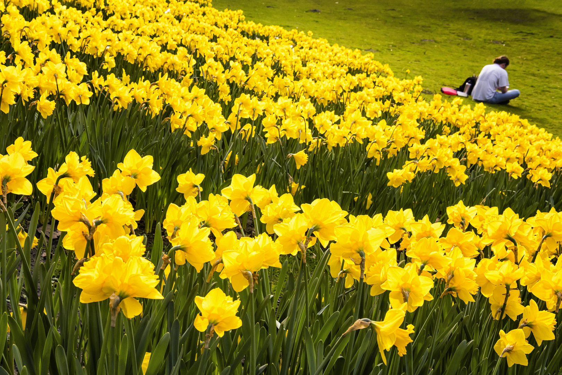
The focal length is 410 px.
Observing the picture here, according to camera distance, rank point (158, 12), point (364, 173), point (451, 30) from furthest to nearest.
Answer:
point (451, 30), point (158, 12), point (364, 173)

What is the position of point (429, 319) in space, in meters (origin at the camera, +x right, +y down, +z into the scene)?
(0.54, 0.48, 1.49)

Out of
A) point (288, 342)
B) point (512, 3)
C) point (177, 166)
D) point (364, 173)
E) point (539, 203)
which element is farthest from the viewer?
point (512, 3)

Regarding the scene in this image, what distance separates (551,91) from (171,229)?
1645 centimetres

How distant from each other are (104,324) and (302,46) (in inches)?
401

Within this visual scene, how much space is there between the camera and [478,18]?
28.2m

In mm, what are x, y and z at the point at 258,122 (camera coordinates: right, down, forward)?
(-212, -612, 3848)

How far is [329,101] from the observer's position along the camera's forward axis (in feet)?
18.2

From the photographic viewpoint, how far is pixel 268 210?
1.30 m

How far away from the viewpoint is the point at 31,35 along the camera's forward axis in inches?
138

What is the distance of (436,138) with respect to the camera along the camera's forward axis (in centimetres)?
429

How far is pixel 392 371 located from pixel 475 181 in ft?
10.1

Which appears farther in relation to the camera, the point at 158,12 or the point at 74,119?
the point at 158,12

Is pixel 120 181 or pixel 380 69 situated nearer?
pixel 120 181

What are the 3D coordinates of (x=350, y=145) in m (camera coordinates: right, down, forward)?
(0.65, -0.39, 3.77)

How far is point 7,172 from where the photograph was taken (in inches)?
42.7

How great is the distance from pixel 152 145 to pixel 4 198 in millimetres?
1414

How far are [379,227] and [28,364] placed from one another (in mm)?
1091

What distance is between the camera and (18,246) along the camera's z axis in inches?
41.1

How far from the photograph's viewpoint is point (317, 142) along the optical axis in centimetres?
323

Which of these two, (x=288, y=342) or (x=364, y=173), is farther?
(x=364, y=173)

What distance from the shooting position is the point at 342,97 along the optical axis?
621 cm

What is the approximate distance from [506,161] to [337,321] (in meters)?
3.97
